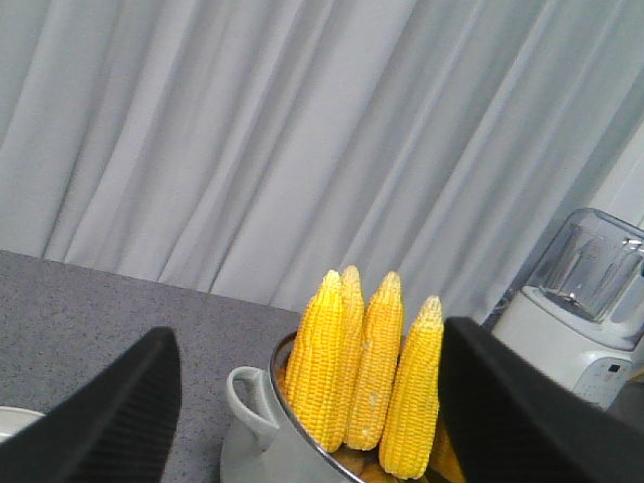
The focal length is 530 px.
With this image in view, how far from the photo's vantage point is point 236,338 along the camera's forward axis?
763mm

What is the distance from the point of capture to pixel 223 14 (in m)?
0.688

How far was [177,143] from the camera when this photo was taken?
0.735 meters

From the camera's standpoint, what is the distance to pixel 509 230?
1.019m

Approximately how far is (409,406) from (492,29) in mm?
597

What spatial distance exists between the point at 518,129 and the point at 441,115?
0.533 ft

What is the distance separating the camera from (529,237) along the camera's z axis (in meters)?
1.048

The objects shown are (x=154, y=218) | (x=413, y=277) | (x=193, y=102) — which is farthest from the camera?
(x=413, y=277)

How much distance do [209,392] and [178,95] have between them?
1.246 feet

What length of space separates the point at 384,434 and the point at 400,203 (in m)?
0.456

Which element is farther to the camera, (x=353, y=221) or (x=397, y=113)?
(x=353, y=221)

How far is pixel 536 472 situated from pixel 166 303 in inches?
28.88

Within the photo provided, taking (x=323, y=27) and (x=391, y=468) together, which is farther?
(x=323, y=27)

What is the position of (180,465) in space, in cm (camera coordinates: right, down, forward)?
(-13.3, 21.0, 51.1)

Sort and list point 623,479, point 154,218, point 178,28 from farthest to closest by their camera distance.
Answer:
point 154,218 > point 178,28 > point 623,479

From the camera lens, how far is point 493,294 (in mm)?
1089

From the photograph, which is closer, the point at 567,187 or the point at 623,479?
the point at 623,479

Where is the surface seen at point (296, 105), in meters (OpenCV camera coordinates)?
(-0.037, -0.198, 0.774)

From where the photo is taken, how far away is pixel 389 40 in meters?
0.756

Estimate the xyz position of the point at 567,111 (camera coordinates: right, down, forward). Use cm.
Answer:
(42.3, -22.6, 93.7)

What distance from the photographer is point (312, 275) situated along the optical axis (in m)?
0.922

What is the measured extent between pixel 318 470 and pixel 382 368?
0.168 metres

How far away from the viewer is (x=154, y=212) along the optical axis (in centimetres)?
77.2
